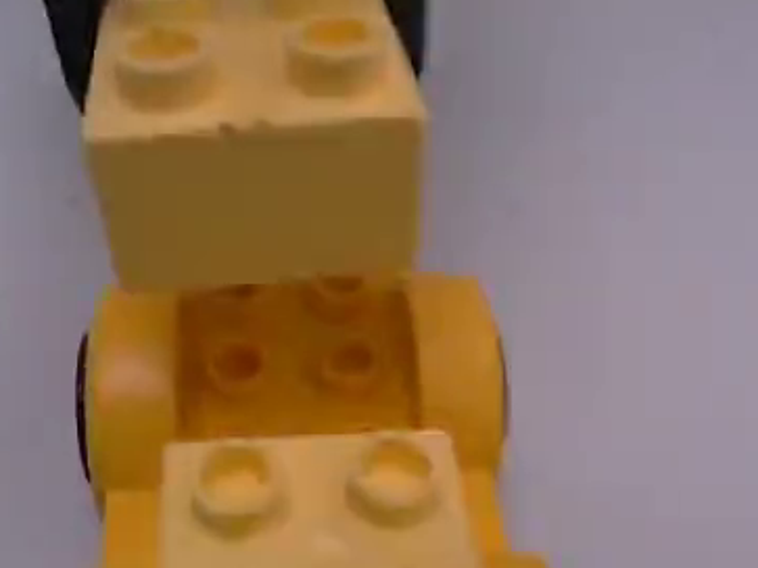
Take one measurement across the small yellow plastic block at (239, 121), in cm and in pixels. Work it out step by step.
Real size ≈ 3.1 cm
Edges: (83, 133), (423, 108)
Size in pixels = sqrt((423 - 83)^2 + (133 - 108)^2) = 341 px
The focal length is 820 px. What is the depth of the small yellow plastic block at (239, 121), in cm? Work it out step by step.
Depth = focal length * real size / size in pixels = 820 * 3.1 / 341 = 7.5 cm
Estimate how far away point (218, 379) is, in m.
0.11
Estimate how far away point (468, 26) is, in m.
0.24
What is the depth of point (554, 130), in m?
0.21
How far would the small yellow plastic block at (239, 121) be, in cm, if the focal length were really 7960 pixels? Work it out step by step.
Depth = focal length * real size / size in pixels = 7960 * 3.1 / 341 = 72.4 cm
